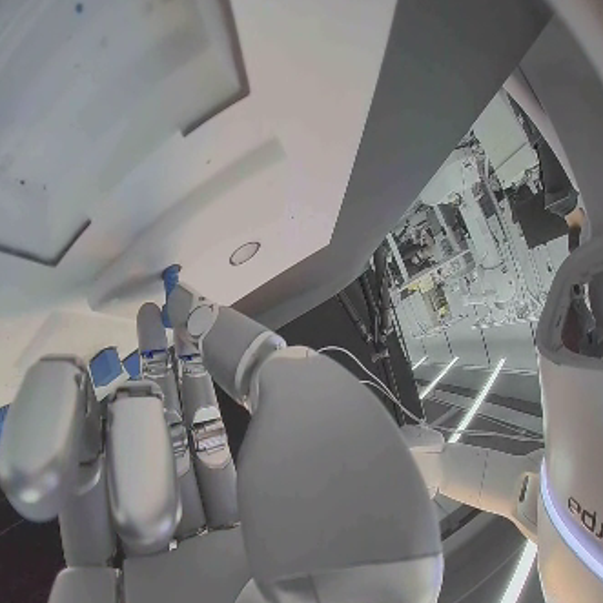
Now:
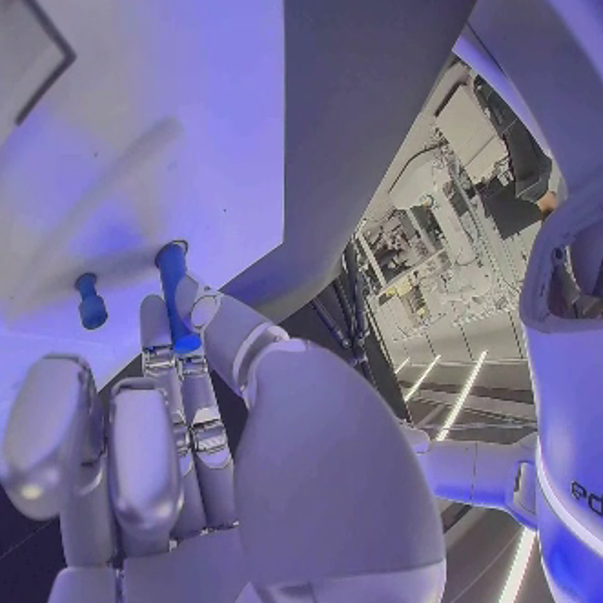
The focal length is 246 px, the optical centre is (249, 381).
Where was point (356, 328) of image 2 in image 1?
[379, 325]
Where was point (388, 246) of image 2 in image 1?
[413, 241]
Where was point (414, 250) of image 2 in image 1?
[439, 247]
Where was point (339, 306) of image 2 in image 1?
[364, 302]
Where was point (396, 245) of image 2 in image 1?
[421, 239]
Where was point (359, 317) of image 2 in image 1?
[383, 314]
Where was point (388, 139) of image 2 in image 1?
[433, 160]
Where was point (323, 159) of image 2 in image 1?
[377, 178]
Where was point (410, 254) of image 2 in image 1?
[435, 250]
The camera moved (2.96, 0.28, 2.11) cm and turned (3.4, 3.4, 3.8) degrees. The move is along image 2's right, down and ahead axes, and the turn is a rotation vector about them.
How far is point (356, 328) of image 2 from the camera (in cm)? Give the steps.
Same point in image 1: (379, 325)
Lens distortion: too large to triangulate
Depth by eye ~ 64.9 cm
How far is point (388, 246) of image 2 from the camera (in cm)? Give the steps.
Same point in image 1: (413, 241)
Lens distortion: too large to triangulate
Depth by eye ~ 304.9 cm
